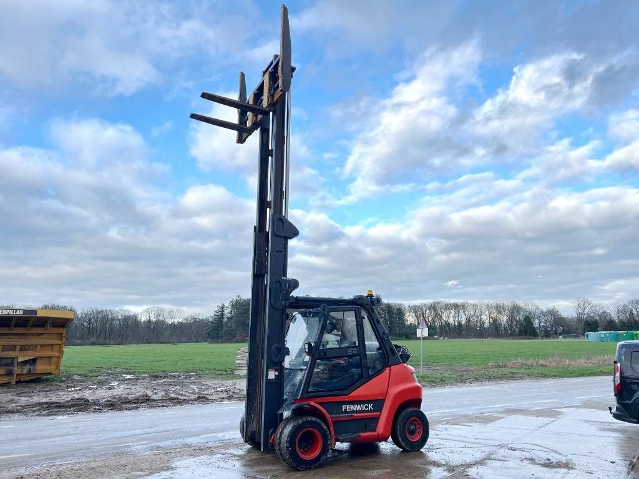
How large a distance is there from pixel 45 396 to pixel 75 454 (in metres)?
8.96

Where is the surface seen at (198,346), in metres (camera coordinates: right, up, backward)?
(-17.64, -15.64, -79.56)

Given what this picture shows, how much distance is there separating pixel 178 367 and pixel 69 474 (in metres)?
24.7

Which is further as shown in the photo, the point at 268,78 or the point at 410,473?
the point at 268,78

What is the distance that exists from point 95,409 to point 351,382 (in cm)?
934

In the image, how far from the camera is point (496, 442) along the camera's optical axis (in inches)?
351

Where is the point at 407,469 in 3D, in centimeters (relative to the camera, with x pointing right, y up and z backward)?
(113, -295, -700)

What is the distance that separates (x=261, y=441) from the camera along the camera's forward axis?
23.9 ft

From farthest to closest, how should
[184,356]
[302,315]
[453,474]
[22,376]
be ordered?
[184,356] > [22,376] > [302,315] > [453,474]

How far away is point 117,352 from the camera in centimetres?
5847

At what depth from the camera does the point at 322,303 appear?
767 centimetres

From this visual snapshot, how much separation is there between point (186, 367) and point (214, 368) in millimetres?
2423

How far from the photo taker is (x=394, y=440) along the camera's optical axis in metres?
7.95

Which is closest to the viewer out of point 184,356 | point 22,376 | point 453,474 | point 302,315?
point 453,474

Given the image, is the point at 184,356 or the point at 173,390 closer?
the point at 173,390

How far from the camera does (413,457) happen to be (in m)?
7.66

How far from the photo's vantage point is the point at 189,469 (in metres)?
6.98

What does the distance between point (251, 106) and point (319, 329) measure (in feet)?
11.6

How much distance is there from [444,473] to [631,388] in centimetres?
442

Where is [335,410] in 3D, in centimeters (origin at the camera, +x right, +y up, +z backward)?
(21, -229, -727)

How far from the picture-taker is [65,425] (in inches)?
447

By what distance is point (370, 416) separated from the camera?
7.50 m

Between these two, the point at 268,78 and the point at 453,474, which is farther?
the point at 268,78
